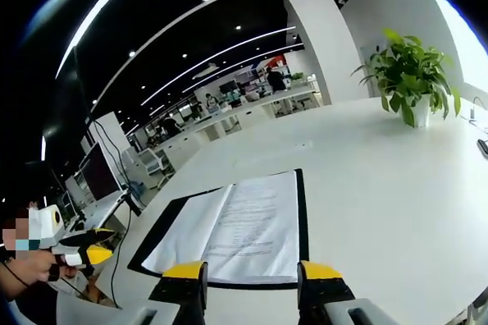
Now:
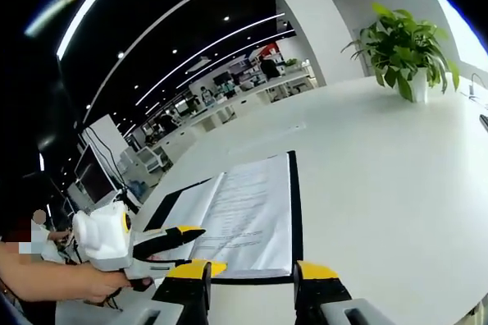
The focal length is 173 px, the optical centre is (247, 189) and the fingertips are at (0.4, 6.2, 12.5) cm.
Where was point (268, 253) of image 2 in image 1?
[279, 262]
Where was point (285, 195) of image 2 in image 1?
[293, 210]
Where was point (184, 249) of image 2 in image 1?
[194, 255]
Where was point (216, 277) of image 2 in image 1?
[229, 283]
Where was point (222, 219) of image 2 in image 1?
[233, 229]
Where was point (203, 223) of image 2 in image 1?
[214, 231]
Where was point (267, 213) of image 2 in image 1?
[277, 226]
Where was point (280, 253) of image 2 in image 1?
[290, 262]
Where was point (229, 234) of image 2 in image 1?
[240, 243]
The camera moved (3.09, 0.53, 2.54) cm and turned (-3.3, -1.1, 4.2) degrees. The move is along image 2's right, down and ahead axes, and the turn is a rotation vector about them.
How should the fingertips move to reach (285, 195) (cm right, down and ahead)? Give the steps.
Match in image 1: (293, 210)
Lens distortion: too large to triangulate
Depth ≈ 29.9 cm
Right of the camera ≈ 6.5 cm
Down from the camera ≈ 1.2 cm
Offset = (right, down, depth) - fingertips = (6.5, 1.2, 29.9) - (0.4, 6.2, 12.5) = (6.1, -5.0, 17.4) cm
Between the fingers? no
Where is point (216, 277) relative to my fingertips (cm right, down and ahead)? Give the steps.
Match in image 1: (229, 283)
Lens distortion: large, but it has little effect on this depth
With the camera's turn undone = (229, 283) rotated by (3.3, 1.1, -4.2) degrees = (239, 271)
Disparity in x = 239 - 216 = 23 px
Pixels from centre = 239 - 247 = -8 px
Depth = (focal length · move right - pixels from centre · move ahead) / disparity = (173 · 3.09 - (-8) · 2.54) / 23 = (534.57 - (-20.32)) / 23 = 554.89 / 23 = 24.1 cm
Right of the camera ≈ -4.8 cm
Down from the camera ≈ 13.8 cm
Offset = (right, down, depth) - fingertips = (-4.8, 13.8, 24.1) - (0.4, 6.2, 12.5) = (-5.2, 7.6, 11.6) cm
Between the fingers? no
